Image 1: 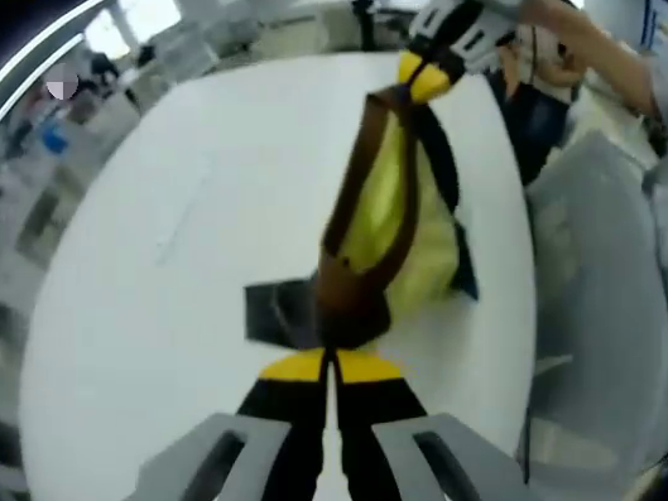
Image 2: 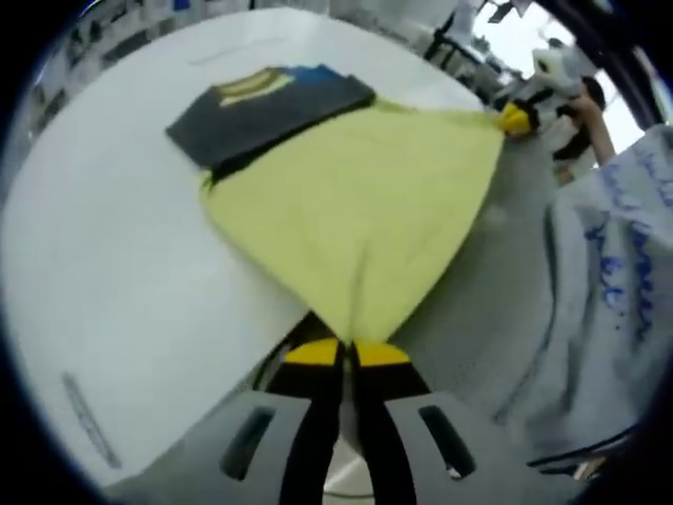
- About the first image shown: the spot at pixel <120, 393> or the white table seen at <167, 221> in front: the spot at pixel <120, 393>
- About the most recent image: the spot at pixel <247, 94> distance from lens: 28cm
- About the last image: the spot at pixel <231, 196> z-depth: 20cm
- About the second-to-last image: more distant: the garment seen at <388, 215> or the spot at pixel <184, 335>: the spot at pixel <184, 335>
